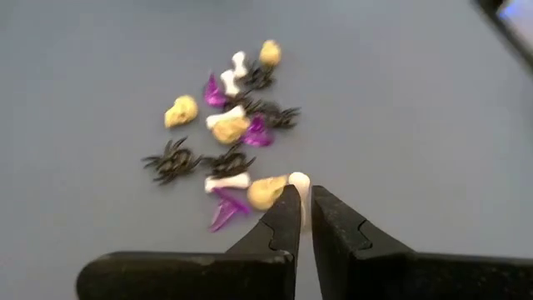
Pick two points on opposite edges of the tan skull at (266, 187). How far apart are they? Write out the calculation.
True size ≈ 2.1 cm
Endpoints: (251, 205), (277, 176)
Apparent size = √((277 - 251)² + (205 - 176)²) = 39 px
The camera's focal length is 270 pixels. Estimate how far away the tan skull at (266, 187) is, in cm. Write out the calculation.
Distance from the camera = focal length · true size / apparent size = 270 · 2.1 / 39 = 14.5 cm
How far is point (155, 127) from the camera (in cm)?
17.6
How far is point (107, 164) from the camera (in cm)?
15.9
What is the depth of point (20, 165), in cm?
15.4
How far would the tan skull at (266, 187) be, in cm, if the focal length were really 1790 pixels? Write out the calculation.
Distance from the camera = focal length · true size / apparent size = 1790 · 2.1 / 39 = 96.4 cm
